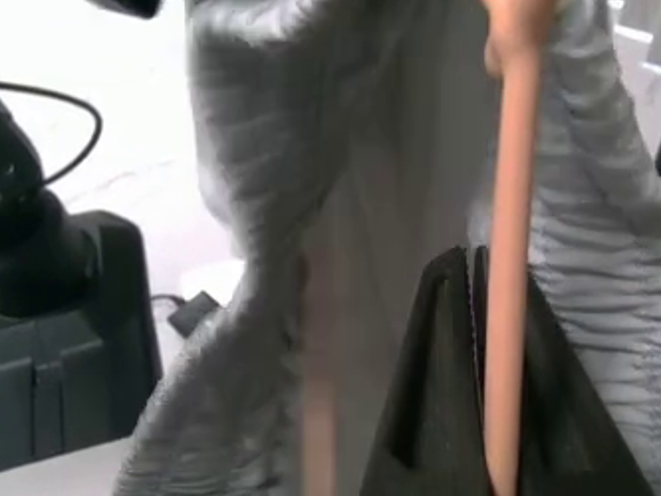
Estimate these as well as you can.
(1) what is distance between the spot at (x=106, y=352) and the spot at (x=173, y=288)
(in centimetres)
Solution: 93.8 cm
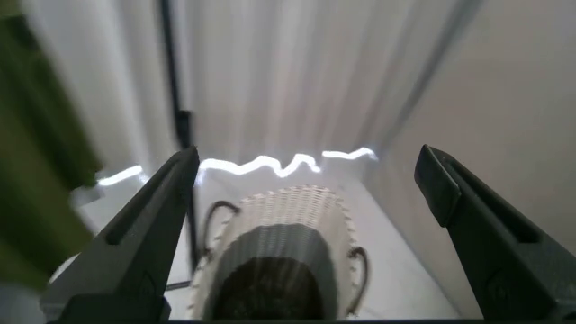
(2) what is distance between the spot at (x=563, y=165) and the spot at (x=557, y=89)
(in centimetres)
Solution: 21.4 cm
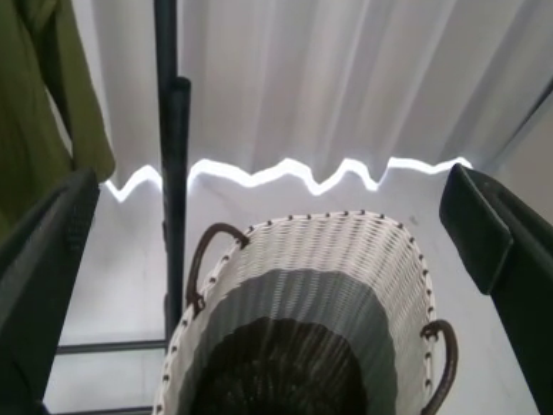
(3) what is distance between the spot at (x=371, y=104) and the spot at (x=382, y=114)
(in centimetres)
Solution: 5.6 cm
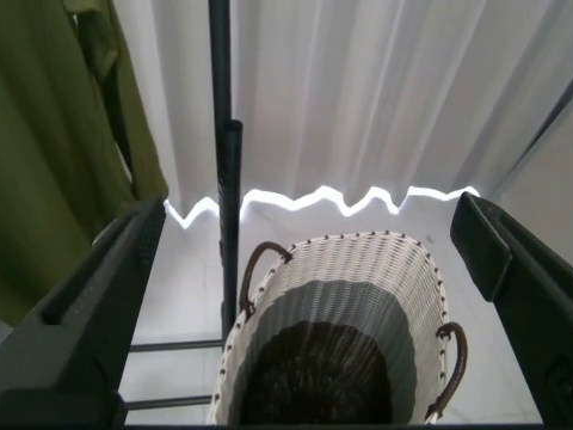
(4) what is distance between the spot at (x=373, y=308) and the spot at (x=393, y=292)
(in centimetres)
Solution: 8.1 cm
